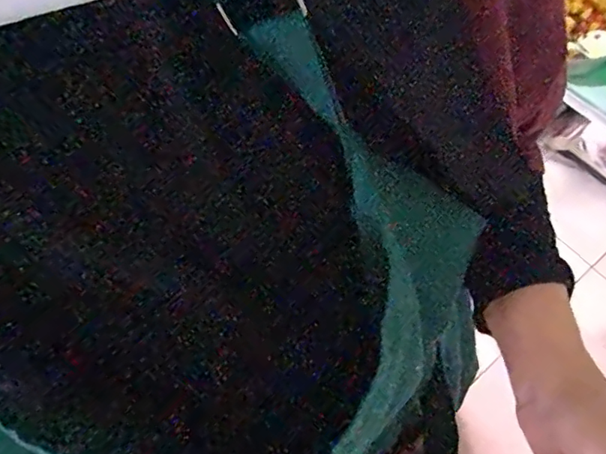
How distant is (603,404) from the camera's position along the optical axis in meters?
0.240

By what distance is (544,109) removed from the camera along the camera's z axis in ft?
0.828

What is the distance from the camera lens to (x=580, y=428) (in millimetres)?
246

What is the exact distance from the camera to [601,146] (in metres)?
1.182

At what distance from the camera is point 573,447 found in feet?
0.814

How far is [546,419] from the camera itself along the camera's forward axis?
26.7 centimetres

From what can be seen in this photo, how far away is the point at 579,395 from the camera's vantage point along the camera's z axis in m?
0.251
